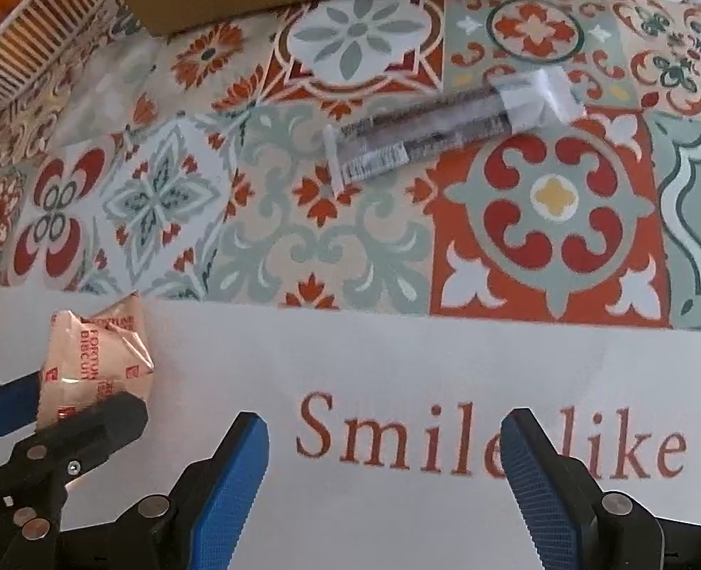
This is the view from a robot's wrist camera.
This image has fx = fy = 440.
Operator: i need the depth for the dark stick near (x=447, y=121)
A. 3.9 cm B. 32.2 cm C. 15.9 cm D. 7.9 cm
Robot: C. 15.9 cm
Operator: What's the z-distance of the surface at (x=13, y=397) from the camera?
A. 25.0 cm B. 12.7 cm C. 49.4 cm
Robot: B. 12.7 cm
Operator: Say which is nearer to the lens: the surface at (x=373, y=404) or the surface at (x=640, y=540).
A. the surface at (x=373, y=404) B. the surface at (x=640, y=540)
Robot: B. the surface at (x=640, y=540)
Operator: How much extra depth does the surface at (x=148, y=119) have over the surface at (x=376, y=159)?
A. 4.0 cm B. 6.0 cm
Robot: B. 6.0 cm
